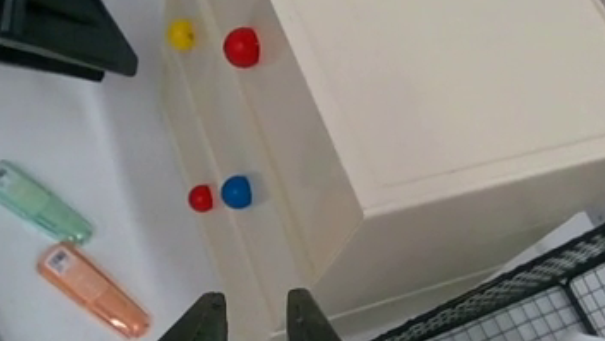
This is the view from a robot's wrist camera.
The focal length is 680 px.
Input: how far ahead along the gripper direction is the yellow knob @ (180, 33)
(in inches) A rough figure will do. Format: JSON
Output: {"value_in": 10}
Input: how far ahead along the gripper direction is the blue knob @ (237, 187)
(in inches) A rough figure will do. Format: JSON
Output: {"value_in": 7}
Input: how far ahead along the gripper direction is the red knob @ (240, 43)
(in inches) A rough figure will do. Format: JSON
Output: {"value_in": 7}
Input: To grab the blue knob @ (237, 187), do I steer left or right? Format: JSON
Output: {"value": "left"}
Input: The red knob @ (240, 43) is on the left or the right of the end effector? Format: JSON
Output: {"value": "left"}
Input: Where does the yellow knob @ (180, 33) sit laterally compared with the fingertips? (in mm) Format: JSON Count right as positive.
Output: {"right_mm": -54}
